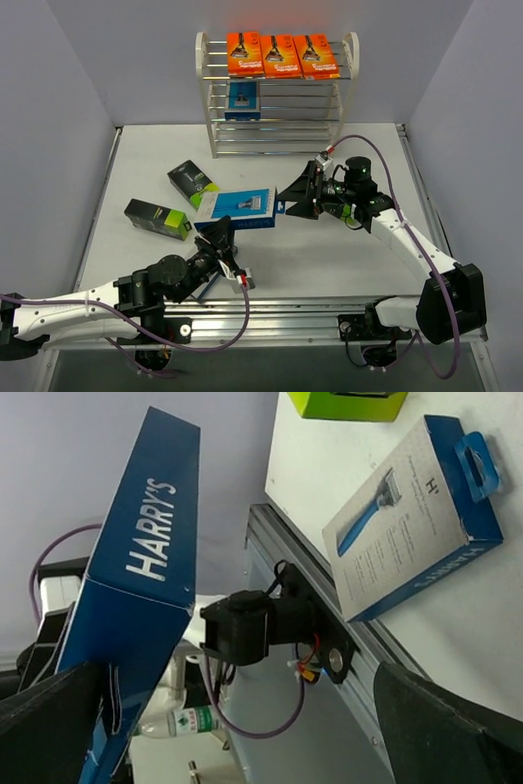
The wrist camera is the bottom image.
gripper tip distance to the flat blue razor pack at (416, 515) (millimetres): 279
